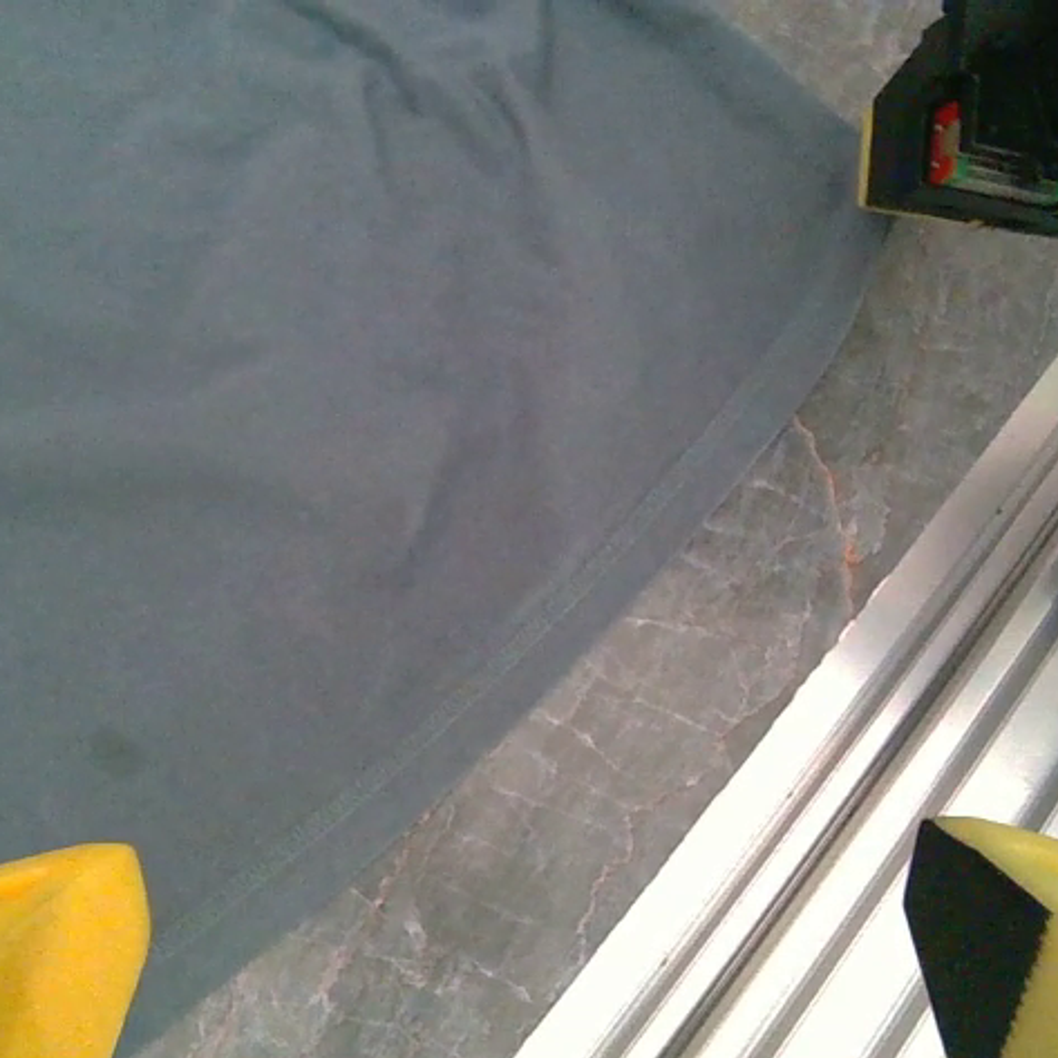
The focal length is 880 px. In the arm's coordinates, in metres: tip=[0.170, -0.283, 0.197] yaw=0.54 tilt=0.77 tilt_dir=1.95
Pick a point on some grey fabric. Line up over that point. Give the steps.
Grey fabric: at (287, 359)
Where the gripper would land: (444, 833)
Gap right in the image ≈ -0.056 m
Gap up in the image ≈ 0.159 m
Image right, in the arm's axes = (cos(yaw), sin(yaw)) = (cos(0.54), sin(0.54)) = (0.858, 0.514)
Image up, in the arm's axes = (-sin(yaw), cos(yaw)) = (-0.514, 0.858)
Move = gap right × image right + gap up × image up = -0.056 × (0.858, 0.514) + 0.159 × (-0.514, 0.858) = (-0.130, 0.108) m
Target = tip + move = (0.170, -0.283) + (-0.130, 0.108) = (0.040, -0.175) m
Length of the move = √((-0.130)² + 0.108²) = 0.169 m
Lined up before the move (within 0.02 m)? 0.169 ≥ 0.02, so no
